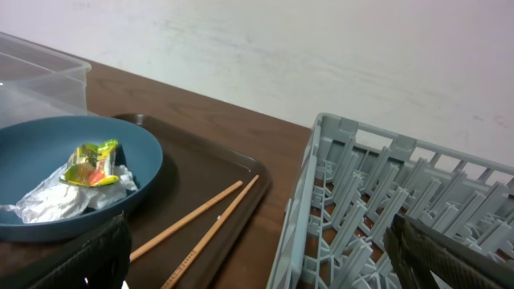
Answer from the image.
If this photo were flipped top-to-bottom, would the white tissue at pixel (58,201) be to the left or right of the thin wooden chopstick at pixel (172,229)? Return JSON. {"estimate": "left"}
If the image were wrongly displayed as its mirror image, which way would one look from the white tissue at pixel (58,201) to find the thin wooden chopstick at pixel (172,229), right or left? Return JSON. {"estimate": "left"}
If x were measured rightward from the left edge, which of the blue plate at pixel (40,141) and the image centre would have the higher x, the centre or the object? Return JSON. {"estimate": "the centre"}
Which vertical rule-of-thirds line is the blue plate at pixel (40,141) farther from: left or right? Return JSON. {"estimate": "right"}
